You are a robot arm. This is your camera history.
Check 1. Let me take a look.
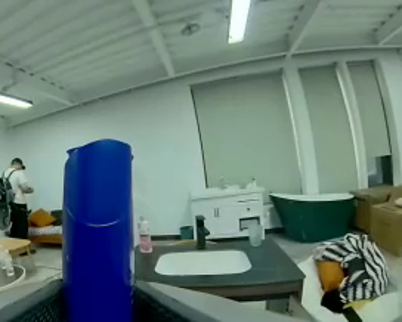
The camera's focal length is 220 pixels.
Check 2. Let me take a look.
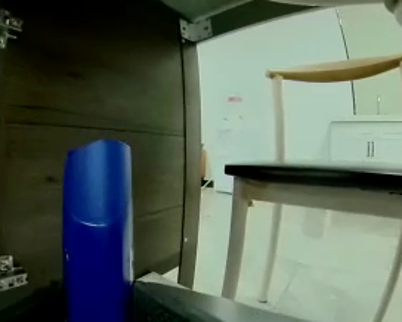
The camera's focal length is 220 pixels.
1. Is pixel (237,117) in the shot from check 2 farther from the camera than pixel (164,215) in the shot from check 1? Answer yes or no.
no
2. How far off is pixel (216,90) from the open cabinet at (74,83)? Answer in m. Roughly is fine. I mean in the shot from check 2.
3.0
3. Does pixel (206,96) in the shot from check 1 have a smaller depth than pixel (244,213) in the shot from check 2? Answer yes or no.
no
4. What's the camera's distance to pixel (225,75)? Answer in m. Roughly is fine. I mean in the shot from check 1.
3.7
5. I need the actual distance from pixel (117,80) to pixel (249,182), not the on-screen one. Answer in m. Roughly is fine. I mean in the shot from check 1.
2.7
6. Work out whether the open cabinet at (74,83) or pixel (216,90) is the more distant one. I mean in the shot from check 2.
pixel (216,90)
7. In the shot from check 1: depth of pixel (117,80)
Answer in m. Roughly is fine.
3.5
